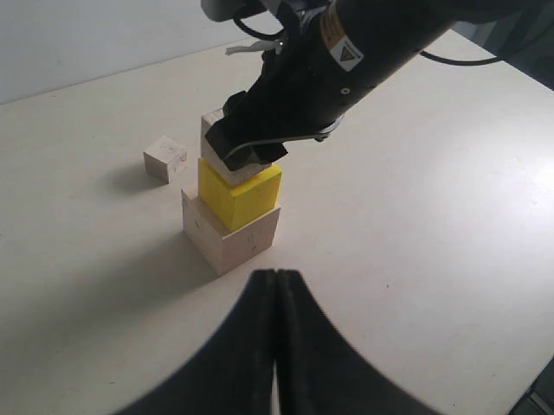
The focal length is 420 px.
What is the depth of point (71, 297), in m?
0.452
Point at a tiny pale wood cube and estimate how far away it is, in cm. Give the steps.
Location: (165, 157)
Endpoints: (150, 175), (178, 143)
Size in the image = √((178 − 150)² + (175 − 143)²) = 43 px
True size ≈ 5.6 cm
Depth = focal length × true size ÷ size in the image = 420 × 5.6 ÷ 43 = 54.7 cm
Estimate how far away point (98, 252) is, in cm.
49.1
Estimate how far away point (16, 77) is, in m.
0.616
